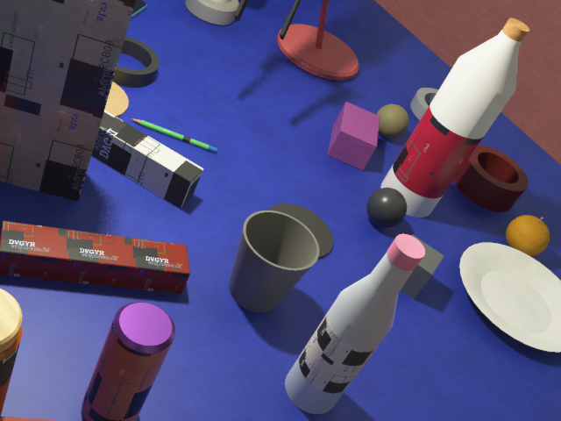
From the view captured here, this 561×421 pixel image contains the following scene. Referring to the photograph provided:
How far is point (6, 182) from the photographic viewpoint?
87.9 centimetres

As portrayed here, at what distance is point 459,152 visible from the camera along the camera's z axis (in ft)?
3.49

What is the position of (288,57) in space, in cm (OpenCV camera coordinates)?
(1.5, -26.9, 134.0)

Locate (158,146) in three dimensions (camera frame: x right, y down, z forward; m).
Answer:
(-0.153, -0.081, 0.957)

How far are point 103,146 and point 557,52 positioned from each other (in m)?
3.54

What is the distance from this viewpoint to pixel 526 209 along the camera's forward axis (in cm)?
128.4

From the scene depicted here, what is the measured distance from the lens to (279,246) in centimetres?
90.2

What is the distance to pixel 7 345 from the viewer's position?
56.4 centimetres

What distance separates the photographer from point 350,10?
160.7cm

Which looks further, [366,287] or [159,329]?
[366,287]

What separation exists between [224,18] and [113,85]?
1.063 feet

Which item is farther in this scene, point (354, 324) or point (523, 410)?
point (523, 410)

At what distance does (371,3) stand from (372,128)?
0.60 m

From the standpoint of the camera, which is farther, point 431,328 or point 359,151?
point 359,151

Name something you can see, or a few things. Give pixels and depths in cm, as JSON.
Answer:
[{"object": "box", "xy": [145, 160], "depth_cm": 94.0}, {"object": "cup", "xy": [278, 246], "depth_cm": 90.3}]

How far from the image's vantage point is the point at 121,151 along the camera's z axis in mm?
946

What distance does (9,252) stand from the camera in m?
0.76

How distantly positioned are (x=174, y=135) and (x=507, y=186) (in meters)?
0.54
